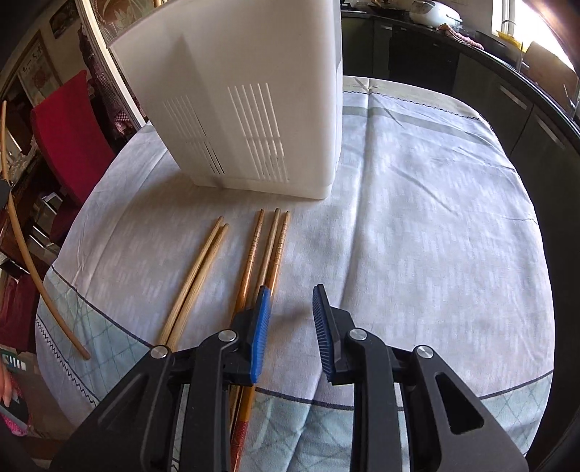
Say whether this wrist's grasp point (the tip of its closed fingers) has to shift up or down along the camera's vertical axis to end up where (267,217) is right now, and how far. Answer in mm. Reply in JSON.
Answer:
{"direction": "up", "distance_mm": 53}

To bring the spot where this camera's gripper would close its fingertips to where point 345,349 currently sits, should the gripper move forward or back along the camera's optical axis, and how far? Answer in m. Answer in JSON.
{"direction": "back", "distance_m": 0.054}

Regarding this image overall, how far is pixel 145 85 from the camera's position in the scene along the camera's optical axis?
0.312 ft

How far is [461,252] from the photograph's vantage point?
129mm

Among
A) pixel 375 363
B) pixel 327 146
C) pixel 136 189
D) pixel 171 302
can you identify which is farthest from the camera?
pixel 136 189

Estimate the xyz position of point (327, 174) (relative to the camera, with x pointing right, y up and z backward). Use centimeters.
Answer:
(2.6, 4.3, -14.2)

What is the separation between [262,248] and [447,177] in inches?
6.99

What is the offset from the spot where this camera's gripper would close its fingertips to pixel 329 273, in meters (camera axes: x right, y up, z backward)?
(0.025, 0.015, -0.009)

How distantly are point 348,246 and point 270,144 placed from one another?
0.271 feet

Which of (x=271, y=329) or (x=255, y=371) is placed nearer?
(x=255, y=371)

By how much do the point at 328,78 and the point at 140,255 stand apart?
0.639ft

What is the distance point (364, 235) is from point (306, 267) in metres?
0.046

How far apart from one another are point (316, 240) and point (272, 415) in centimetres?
11.7

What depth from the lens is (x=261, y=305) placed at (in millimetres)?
103

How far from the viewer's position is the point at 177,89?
0.099 m

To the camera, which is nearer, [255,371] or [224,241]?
[255,371]

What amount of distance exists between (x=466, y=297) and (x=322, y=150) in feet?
0.452

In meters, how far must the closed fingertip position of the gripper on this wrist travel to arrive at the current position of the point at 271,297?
0.013

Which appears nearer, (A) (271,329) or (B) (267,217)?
(A) (271,329)

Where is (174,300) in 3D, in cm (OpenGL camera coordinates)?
(-8.3, -4.4, -14.4)

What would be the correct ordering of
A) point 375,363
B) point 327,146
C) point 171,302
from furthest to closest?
point 171,302 → point 327,146 → point 375,363

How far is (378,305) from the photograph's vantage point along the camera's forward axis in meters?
0.123

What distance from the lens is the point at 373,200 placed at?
160 mm

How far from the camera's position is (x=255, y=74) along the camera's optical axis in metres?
0.085

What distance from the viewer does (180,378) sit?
0.210ft

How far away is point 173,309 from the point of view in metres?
0.136

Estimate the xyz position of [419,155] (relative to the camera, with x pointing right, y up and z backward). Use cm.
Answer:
(12.8, 8.2, -18.0)
